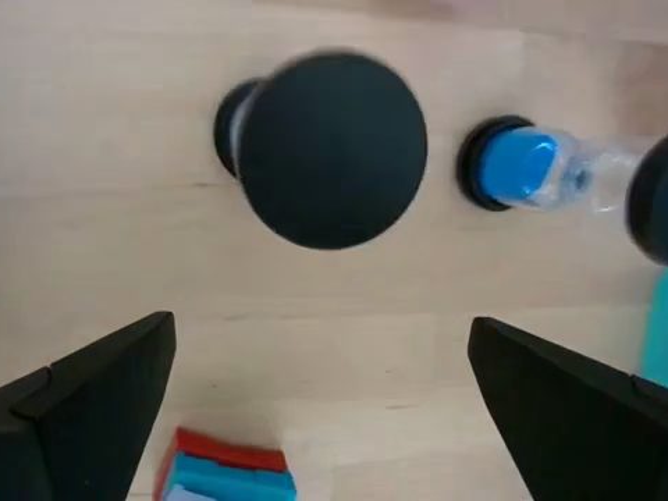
Prompt: For the fingertips, which is closer: the black round cap at column 337, row 146 or the blue-capped hourglass at column 519, row 164?
A: the blue-capped hourglass
B: the black round cap
Response: B: the black round cap

